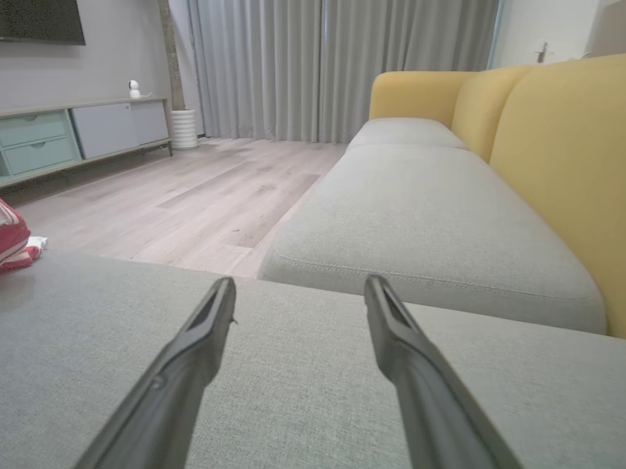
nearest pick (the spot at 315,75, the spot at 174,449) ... spot at 174,449
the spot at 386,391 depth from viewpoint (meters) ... 0.25
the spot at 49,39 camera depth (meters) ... 2.01
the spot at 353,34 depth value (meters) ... 3.26
